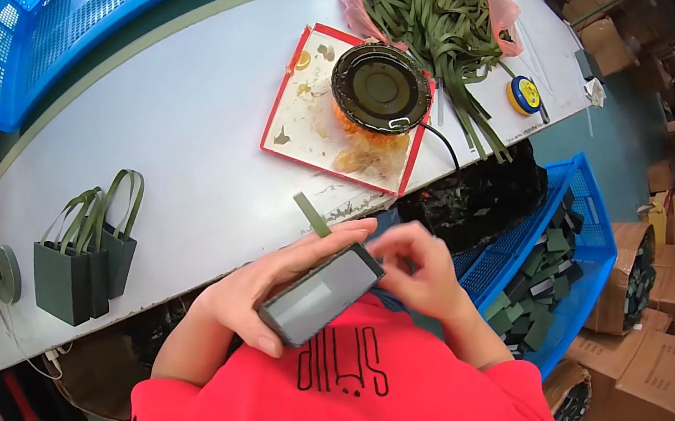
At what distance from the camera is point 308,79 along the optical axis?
35.2 cm

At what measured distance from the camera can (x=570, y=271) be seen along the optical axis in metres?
0.855

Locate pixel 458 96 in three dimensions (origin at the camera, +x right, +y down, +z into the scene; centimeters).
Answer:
(19.0, -17.8, 38.0)

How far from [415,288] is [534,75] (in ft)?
1.748

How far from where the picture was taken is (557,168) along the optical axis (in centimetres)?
83.2

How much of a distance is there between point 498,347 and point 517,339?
71.3 cm

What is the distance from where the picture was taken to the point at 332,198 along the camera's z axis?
360 millimetres

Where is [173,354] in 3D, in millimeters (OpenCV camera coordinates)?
(-194, 172, 257)

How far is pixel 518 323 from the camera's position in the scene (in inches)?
31.23

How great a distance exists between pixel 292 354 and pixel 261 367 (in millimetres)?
32

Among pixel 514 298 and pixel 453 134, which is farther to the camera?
pixel 514 298

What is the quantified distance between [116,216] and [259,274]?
0.259 metres

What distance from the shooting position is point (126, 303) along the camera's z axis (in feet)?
1.001

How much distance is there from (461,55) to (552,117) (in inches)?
9.82

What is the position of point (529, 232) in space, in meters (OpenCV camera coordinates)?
(0.601, 0.061, 0.722)

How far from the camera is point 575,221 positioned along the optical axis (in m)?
0.930

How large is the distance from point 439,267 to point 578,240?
1.275 m

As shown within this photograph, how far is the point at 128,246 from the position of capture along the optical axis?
0.296m

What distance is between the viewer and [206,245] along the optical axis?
1.098 ft
